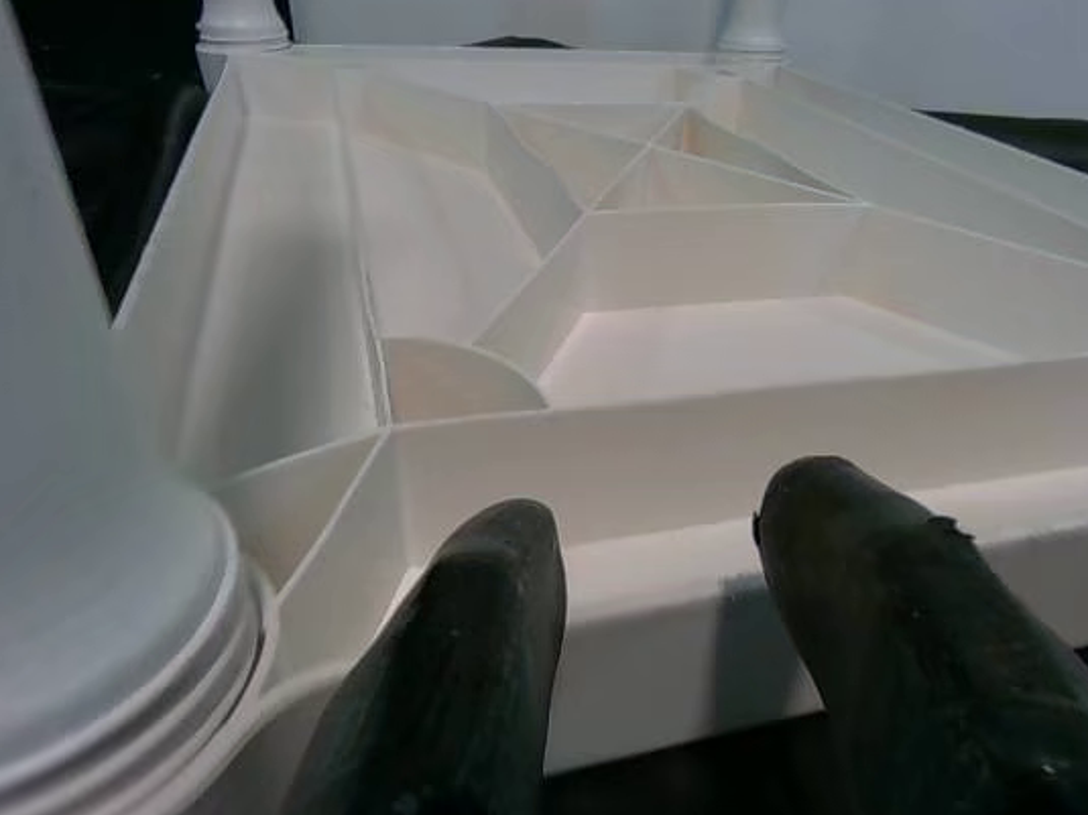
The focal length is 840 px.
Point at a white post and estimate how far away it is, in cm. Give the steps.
Pixel: (240, 15)
Endpoints: (202, 13), (278, 10)
Size in pixels = √((278 − 202)² + (13 − 10)²) = 76 px
True size ≈ 3.3 cm
Depth = focal length × true size ÷ size in pixels = 840 × 3.3 ÷ 76 = 36.5 cm
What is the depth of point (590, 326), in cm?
23.1
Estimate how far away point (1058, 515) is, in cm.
13.9
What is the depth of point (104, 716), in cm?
7.6
